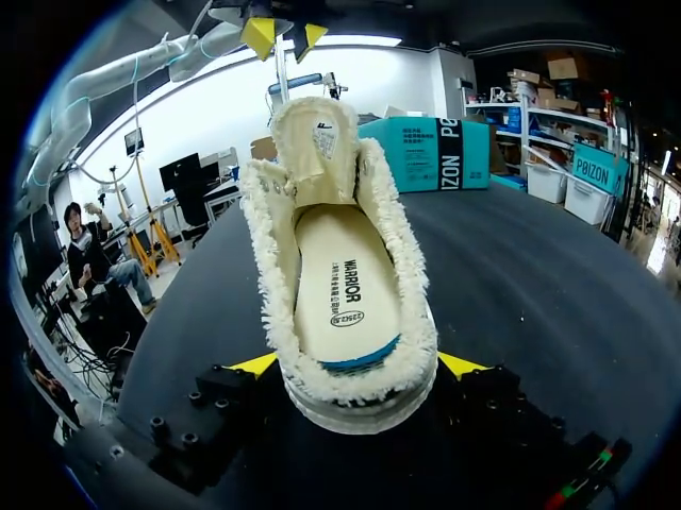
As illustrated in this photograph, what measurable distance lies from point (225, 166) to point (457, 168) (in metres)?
3.092

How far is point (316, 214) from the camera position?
0.139 m

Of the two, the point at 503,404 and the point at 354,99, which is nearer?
the point at 503,404

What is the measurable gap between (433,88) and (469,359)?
4.049 metres

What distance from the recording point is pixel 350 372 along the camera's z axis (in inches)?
2.67

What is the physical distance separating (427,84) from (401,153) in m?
3.646

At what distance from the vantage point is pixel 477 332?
12.1 centimetres

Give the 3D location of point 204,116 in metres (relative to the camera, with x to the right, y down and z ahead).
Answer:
(-2.126, -2.186, 2.055)

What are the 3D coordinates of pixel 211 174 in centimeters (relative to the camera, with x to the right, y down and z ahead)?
(-183.1, -122.1, 223.1)

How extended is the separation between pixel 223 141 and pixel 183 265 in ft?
10.471

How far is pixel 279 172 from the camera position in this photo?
118 millimetres

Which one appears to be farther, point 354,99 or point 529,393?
point 354,99

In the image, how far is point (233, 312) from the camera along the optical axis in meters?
0.160

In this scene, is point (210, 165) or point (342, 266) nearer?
point (342, 266)

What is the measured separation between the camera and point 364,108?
2.595 m

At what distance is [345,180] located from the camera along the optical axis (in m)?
0.122

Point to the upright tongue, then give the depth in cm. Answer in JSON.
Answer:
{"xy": [314, 143], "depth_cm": 13.6}

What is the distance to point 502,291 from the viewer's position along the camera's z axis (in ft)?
0.481

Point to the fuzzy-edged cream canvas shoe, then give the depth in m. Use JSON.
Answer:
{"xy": [346, 288], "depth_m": 0.103}
